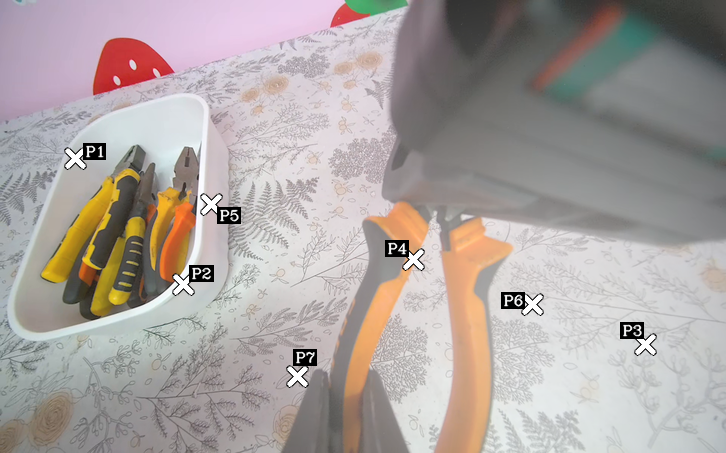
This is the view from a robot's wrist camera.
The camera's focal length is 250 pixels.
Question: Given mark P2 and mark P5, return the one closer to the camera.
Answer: mark P2

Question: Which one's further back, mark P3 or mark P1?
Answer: mark P1

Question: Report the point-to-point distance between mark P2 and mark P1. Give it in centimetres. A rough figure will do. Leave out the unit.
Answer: 23

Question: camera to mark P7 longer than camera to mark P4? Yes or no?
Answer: yes

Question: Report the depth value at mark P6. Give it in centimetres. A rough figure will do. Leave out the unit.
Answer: 22

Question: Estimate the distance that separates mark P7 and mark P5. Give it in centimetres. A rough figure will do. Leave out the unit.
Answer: 17

